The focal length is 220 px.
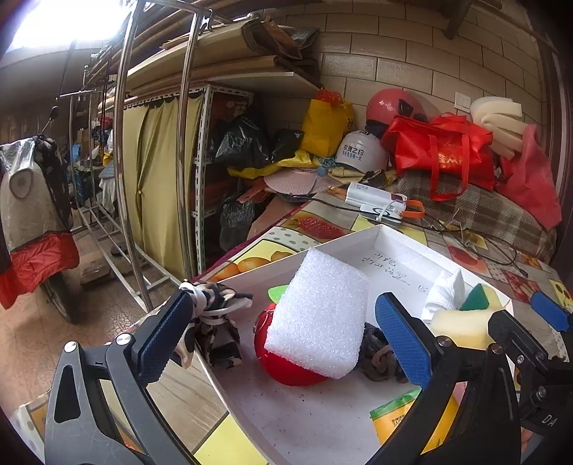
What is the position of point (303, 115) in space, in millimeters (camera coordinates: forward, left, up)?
(944, -96, 567)

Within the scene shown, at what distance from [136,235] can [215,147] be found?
2.876 ft

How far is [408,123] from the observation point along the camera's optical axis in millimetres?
562

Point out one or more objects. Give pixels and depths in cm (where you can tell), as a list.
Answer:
- patterned cloth [215,322]: 11.8 cm
- red plush ball [283,364]: 11.5 cm
- yellow sponge [462,323]
- white tray [390,246]: 30.4 cm

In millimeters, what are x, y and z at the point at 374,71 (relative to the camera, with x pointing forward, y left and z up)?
(755, -420, 759)

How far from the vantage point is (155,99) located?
842 mm

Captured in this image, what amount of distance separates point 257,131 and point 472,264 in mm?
841

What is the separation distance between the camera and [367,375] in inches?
5.34

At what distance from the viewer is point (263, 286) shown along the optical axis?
196 mm

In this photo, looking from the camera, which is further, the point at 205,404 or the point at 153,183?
the point at 153,183

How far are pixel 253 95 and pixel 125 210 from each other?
803mm

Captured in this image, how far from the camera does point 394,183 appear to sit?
2.183 feet

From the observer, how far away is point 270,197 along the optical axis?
876 millimetres

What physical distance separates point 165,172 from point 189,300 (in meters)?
1.037

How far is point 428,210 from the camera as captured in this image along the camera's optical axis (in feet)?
1.967

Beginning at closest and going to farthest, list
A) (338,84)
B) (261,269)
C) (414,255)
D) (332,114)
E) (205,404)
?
1. (205,404)
2. (261,269)
3. (414,255)
4. (332,114)
5. (338,84)

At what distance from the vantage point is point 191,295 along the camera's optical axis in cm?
10.7

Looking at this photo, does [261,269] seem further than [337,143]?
No
